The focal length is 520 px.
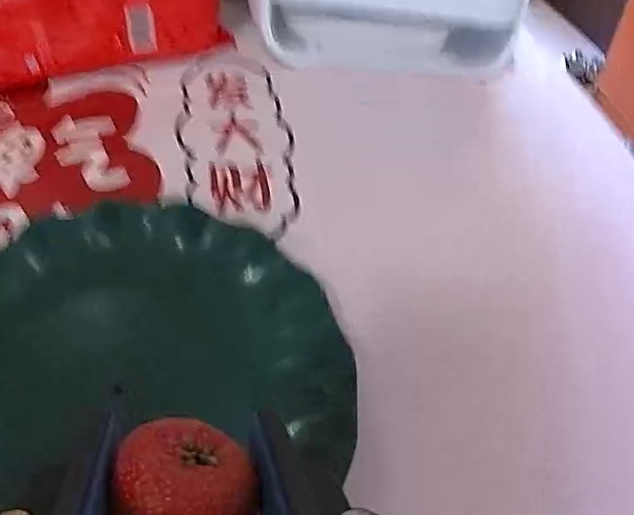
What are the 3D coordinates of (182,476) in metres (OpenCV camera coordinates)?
(-0.024, 0.041, 0.089)

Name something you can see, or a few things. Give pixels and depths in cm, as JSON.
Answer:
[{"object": "small red fruit", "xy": [184, 489], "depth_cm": 8.7}, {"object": "plate", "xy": [137, 281], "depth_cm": 27.9}]

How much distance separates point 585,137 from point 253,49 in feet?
1.10

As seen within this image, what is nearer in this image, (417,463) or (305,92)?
(417,463)

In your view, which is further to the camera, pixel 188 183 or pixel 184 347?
pixel 188 183

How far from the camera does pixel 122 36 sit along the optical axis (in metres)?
0.40

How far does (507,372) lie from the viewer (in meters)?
0.29

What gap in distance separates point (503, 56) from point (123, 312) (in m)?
0.42

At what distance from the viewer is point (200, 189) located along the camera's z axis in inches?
13.58

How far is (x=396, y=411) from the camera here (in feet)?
0.88

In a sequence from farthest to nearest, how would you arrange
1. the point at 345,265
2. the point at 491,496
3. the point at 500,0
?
the point at 500,0
the point at 345,265
the point at 491,496

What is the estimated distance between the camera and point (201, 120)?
1.284 feet

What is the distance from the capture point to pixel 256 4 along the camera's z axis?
1.388ft

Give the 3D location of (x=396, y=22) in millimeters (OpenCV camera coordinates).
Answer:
(79, -203, 422)

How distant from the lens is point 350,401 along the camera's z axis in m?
0.24

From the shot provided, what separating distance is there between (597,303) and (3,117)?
494 mm

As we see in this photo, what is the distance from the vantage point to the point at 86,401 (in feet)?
0.77

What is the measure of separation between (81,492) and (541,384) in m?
0.29
